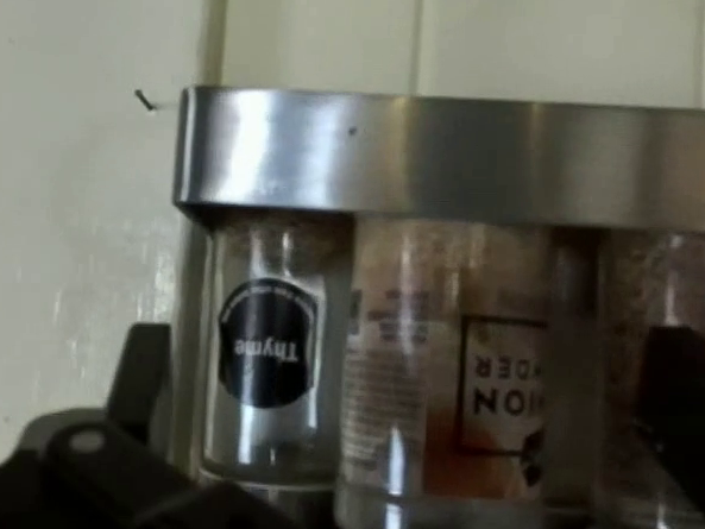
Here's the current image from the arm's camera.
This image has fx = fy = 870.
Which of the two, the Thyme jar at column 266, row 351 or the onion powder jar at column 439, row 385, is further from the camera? Thyme jar
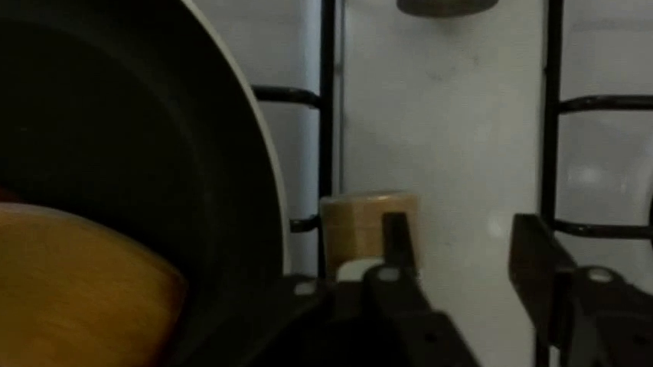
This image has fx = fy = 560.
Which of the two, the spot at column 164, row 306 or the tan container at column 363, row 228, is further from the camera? spot at column 164, row 306
